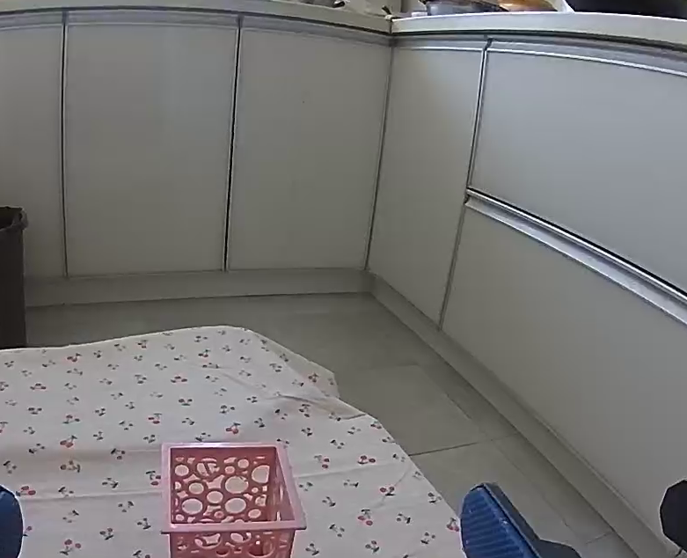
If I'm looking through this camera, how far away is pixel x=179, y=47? 1.13 m
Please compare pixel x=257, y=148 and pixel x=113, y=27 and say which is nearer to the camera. pixel x=113, y=27
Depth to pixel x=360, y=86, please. 1.34 m
